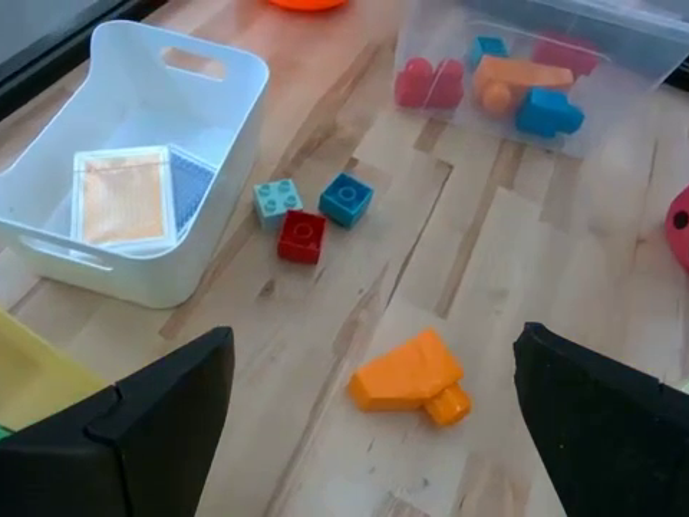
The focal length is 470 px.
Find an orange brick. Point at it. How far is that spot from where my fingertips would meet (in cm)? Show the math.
Where the fingertips would meet: pixel (372, 344), depth ~ 11.0 cm
Orange brick: pixel (409, 374), depth ~ 29.1 cm
Forward = object depth - fingertip depth = 29.1 - 11.0 = 18.1 cm
Right of the fingertips ~ 4.0 cm
Down from the fingertips ~ 5.0 cm
Distance = sqrt(forward**2 + right**2 + down**2) = sqrt(18.1**2 + 4.0**2 + 5.0**2) = 19.2 cm
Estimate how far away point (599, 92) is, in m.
0.388
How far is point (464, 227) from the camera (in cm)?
39.7
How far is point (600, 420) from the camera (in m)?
0.075
